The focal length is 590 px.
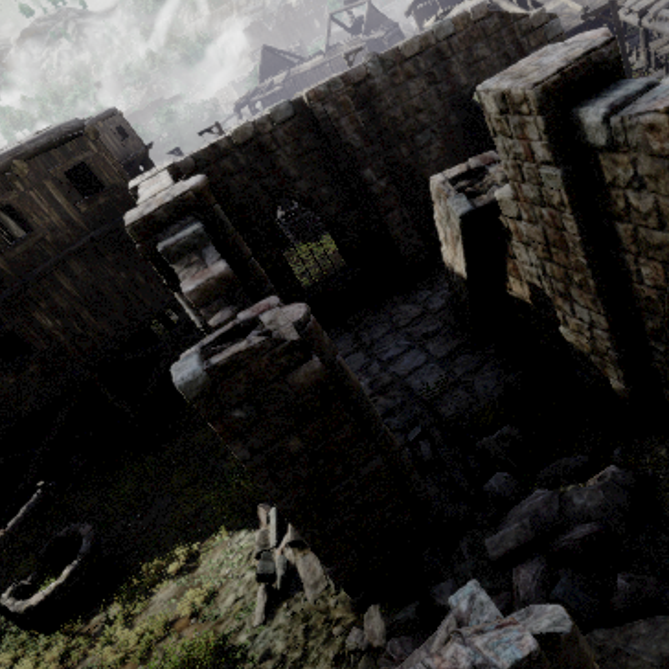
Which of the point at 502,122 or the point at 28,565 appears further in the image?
the point at 28,565

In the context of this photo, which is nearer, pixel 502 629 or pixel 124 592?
pixel 502 629

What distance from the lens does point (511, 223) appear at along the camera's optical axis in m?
9.45

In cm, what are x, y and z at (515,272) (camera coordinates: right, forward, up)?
(339, 1047, 116)

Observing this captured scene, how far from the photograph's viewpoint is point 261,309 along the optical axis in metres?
7.44

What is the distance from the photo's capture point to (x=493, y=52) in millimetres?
16524

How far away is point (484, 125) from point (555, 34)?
12.7 ft

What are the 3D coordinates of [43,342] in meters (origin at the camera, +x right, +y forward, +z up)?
(-8.09, 18.27, -0.16)

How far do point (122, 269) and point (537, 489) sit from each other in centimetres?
1546

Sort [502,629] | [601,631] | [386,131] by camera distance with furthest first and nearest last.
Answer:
[386,131]
[601,631]
[502,629]

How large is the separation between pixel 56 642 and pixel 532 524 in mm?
9420

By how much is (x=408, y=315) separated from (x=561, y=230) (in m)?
8.60

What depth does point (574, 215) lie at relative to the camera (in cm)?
706

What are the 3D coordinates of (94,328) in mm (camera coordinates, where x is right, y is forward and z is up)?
(-6983, 18949, 265)

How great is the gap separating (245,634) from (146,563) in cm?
415

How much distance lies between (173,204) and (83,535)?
7369mm

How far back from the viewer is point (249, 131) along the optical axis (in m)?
15.5

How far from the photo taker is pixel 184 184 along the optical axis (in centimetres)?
1144

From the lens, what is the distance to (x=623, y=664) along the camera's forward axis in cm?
521

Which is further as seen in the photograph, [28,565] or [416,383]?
[28,565]

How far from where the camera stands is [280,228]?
31965mm

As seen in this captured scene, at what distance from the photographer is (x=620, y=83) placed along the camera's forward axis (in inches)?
250

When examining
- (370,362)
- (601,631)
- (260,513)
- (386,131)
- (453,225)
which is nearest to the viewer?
(601,631)
